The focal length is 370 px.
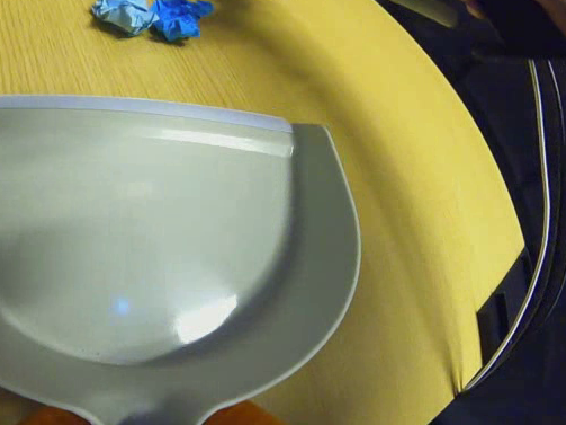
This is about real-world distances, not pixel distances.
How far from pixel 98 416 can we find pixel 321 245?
13.6 cm

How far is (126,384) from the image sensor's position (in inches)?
4.36

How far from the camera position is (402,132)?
36.0cm

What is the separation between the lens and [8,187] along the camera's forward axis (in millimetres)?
133

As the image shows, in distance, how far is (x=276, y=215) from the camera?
199 millimetres

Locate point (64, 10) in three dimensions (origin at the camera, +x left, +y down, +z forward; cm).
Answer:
(15.0, -19.4, 21.0)

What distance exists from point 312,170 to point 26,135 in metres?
0.157

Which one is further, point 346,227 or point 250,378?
point 346,227

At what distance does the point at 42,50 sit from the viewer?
18.9 cm

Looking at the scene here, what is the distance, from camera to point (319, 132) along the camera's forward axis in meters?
0.212

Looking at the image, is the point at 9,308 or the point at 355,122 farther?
the point at 355,122

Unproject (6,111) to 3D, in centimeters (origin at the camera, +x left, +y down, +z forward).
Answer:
(13.1, -6.5, 13.5)

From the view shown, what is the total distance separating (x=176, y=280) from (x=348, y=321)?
0.139m

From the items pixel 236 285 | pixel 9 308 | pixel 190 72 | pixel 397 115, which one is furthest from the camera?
pixel 397 115

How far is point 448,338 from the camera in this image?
1.015 ft

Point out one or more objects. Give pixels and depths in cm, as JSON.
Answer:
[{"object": "dustpan", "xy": [124, 233], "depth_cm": 15.7}]

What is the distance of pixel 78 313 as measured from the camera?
13.4cm

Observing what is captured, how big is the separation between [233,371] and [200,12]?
10.71 inches
